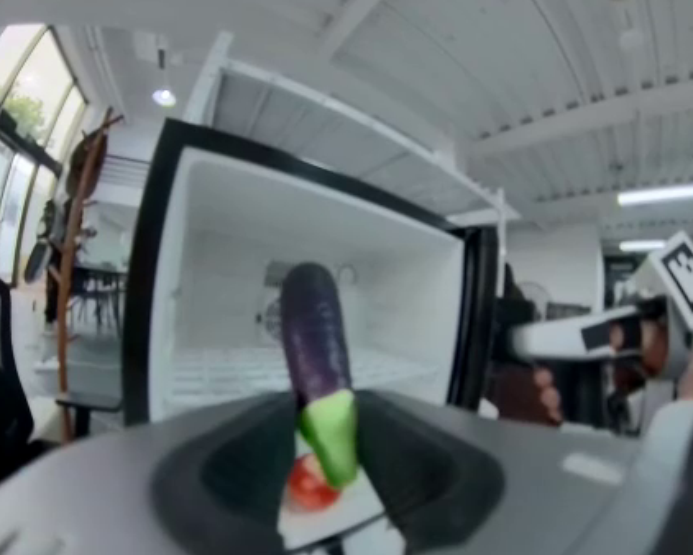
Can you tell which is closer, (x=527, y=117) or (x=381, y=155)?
(x=381, y=155)

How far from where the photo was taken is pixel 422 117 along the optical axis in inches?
75.63

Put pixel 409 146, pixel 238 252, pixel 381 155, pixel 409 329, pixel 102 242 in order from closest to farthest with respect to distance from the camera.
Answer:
pixel 238 252, pixel 409 329, pixel 409 146, pixel 381 155, pixel 102 242

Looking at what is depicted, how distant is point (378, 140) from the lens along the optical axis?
1.09 meters

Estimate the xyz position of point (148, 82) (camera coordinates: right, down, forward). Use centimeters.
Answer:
(-283.2, -286.4, 236.2)

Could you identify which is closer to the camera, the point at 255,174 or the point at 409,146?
the point at 255,174

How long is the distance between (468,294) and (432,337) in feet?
0.28

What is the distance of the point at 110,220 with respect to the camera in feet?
9.23

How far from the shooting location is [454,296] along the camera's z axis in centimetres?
36.2

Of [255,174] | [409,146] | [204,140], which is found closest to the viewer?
[204,140]

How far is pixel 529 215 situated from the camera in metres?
3.63

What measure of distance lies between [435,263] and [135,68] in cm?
462.9

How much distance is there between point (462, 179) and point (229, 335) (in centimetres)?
151.1

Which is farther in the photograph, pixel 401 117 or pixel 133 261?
pixel 401 117

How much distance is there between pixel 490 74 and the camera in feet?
4.95

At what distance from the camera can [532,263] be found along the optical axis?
430.9 centimetres

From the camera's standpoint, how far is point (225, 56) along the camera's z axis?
607 millimetres

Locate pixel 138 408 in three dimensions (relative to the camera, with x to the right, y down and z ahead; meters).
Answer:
(-0.150, 0.099, 0.135)

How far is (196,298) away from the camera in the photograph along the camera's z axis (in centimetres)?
32.9

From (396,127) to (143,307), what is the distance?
94.95 inches

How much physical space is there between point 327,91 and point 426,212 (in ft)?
6.33

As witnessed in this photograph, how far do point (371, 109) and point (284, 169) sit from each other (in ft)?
6.91

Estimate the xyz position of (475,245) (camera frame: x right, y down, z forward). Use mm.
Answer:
(197, -48, 358)
